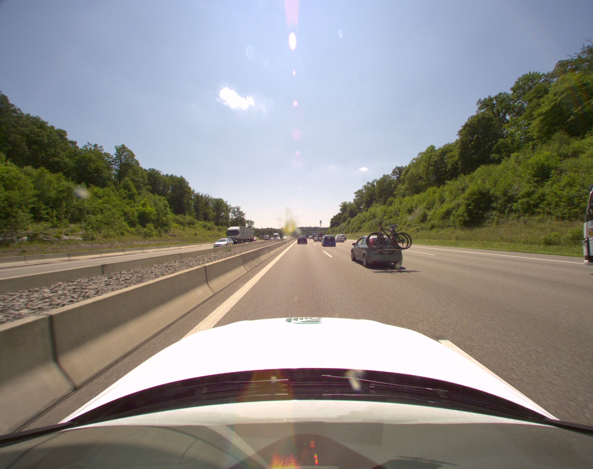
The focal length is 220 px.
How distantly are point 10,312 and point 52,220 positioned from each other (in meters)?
39.7

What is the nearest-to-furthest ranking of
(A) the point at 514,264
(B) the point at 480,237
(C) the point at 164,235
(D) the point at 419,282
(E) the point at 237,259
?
(D) the point at 419,282 < (E) the point at 237,259 < (A) the point at 514,264 < (B) the point at 480,237 < (C) the point at 164,235

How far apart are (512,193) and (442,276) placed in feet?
83.9

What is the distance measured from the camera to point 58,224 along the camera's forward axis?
3036 centimetres

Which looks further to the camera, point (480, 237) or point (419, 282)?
point (480, 237)

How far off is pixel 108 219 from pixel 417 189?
75494mm

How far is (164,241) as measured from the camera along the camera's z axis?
47.9m

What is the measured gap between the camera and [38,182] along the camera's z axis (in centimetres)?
3042

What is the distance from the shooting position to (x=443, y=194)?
4069 centimetres

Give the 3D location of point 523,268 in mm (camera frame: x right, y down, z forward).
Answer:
(8994, 1414, 8949)

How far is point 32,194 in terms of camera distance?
93.1 ft

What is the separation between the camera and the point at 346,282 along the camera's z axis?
6.94m

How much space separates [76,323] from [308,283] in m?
5.25

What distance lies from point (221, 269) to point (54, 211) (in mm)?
40483

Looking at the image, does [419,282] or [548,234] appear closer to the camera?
[419,282]

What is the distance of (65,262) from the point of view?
22.3 metres

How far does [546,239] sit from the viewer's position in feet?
57.8

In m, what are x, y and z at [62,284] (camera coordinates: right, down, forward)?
(-4.74, 1.01, 4.42)

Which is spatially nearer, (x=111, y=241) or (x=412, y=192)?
(x=111, y=241)

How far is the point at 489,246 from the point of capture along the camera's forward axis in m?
21.9

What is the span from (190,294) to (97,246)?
3722cm

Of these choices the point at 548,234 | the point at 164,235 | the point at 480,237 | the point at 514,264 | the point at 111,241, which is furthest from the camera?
the point at 164,235

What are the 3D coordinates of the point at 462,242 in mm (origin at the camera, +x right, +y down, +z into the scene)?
(19004, 1120, 26139)
